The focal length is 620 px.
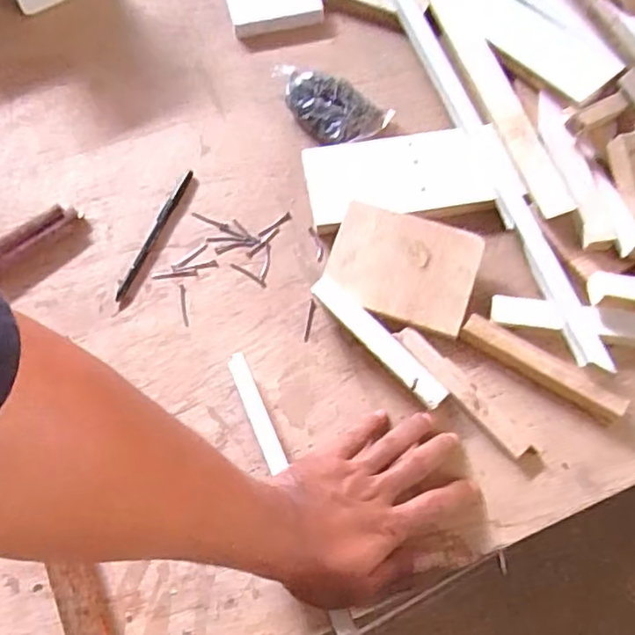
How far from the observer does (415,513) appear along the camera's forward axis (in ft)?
1.48

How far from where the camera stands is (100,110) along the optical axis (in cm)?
64.1

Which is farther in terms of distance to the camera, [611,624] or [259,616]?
[611,624]

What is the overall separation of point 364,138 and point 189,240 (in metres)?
0.20

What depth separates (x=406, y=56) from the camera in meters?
0.66

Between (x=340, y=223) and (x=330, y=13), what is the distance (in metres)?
0.27

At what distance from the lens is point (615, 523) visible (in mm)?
1096

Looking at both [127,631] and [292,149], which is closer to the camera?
[127,631]

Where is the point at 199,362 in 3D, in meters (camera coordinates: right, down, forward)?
(-0.101, 0.039, 0.536)

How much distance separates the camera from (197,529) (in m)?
0.32

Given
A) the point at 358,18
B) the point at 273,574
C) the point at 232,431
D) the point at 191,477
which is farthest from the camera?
the point at 358,18

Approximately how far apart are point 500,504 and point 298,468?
16.1 centimetres

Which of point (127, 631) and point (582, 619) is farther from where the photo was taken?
point (582, 619)

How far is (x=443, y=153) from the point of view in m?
0.59

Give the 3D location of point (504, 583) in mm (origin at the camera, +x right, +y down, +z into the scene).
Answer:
(322, 459, 1077)

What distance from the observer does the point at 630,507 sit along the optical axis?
1.09 m

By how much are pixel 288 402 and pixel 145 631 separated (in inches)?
7.82

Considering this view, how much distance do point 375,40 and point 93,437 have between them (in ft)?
1.84

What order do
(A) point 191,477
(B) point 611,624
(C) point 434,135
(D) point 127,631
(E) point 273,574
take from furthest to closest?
(B) point 611,624, (C) point 434,135, (D) point 127,631, (E) point 273,574, (A) point 191,477

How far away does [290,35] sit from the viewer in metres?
0.68

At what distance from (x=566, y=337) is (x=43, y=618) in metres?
0.46

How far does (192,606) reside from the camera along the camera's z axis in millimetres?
459

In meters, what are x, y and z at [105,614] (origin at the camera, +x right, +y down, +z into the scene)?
(-0.150, 0.210, 0.441)
